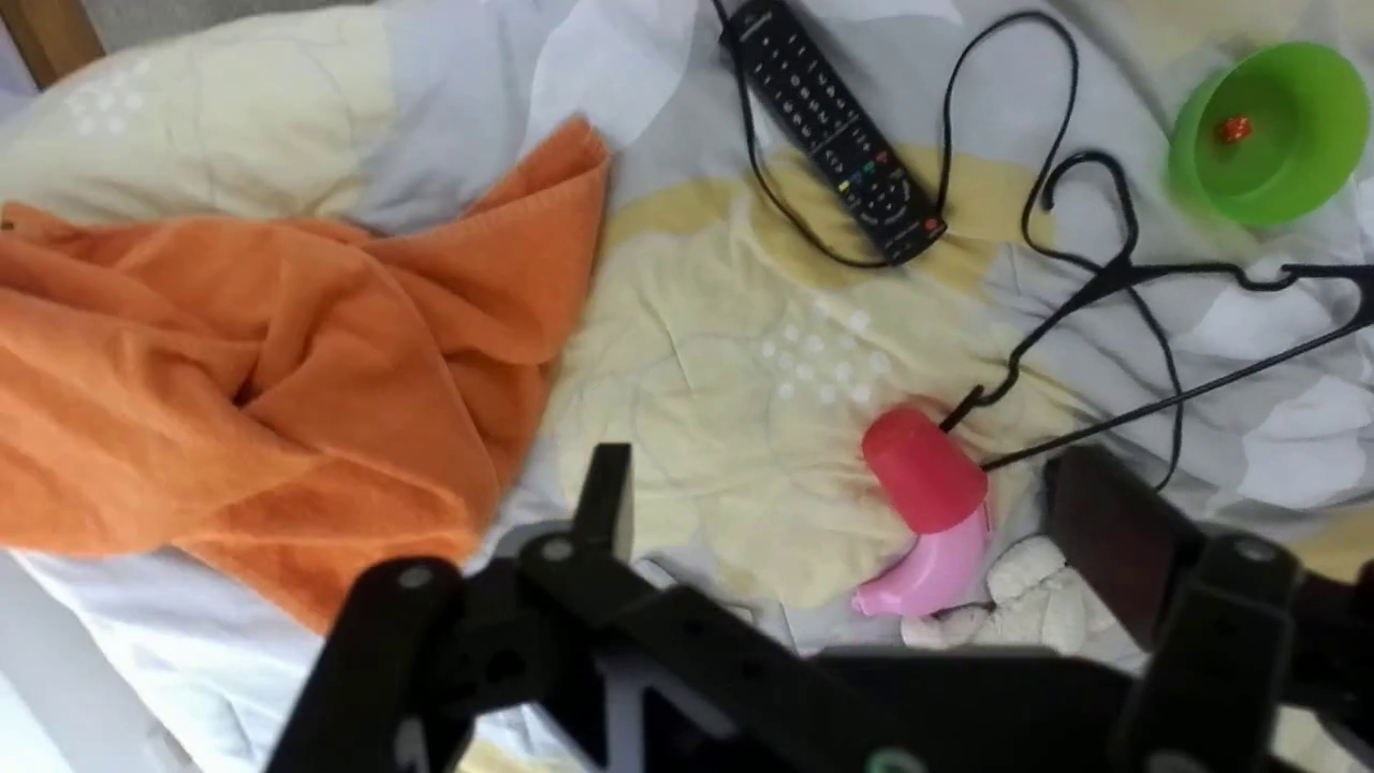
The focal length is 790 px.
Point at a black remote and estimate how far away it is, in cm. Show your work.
Location: (789, 73)
Endpoints: (804, 149), (861, 107)
Size in pixels = √((861 - 804)² + (149 - 107)²) = 71 px
Real size ≈ 4.7 cm
Depth = focal length × real size / size in pixels = 790 × 4.7 / 71 = 52.3 cm
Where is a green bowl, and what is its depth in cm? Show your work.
Location: (1261, 178)
Endpoints: (1229, 69), (1310, 211)
Size in pixels = √((1310 - 1229)² + (211 - 69)²) = 163 px
Real size ≈ 11.6 cm
Depth = focal length × real size / size in pixels = 790 × 11.6 / 163 = 56.2 cm
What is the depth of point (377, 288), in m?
0.539
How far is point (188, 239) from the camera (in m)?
0.540
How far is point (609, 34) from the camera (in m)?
0.538
